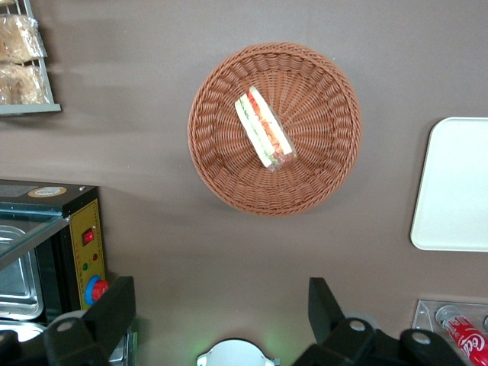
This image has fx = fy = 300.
If you cut the picture in two and binned the half without the part of the basket at (319,167), which half, right or left, did you bin?
Left.

Would nudging the sandwich a little to the right in the camera's view make the gap between the sandwich and the gripper larger or smaller?
Larger.

